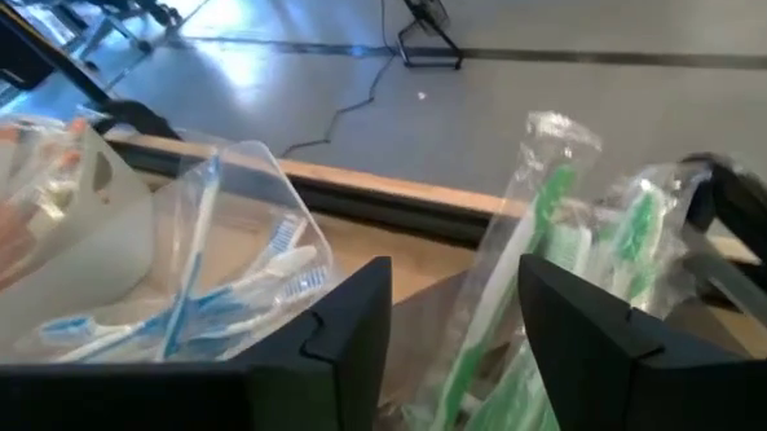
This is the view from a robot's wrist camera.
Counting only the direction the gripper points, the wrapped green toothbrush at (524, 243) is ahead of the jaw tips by 5 cm.
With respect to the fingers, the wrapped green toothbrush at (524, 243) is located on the right.
